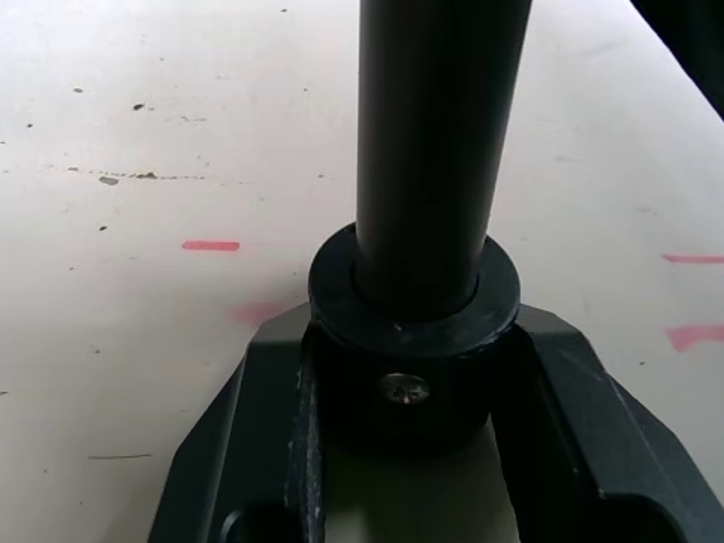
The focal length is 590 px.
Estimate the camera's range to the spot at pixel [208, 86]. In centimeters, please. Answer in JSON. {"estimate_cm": 15.7}
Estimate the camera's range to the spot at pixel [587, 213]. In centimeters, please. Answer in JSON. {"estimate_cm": 13.5}
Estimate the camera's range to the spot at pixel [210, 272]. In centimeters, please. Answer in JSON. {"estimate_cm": 11.4}
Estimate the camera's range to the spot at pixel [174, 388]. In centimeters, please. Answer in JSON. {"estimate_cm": 9.6}
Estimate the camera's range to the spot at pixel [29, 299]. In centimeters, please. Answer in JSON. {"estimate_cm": 10.6}
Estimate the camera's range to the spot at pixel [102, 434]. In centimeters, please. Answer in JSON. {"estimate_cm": 9.1}
